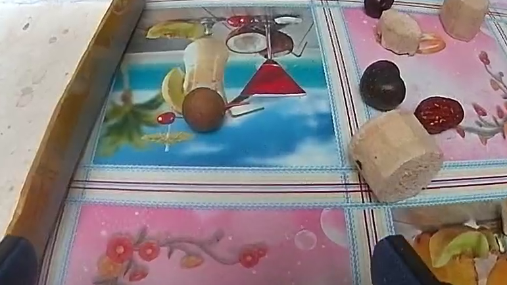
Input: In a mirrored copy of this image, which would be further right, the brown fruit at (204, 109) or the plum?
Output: the brown fruit
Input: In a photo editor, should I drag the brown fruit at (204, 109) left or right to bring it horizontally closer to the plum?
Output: right
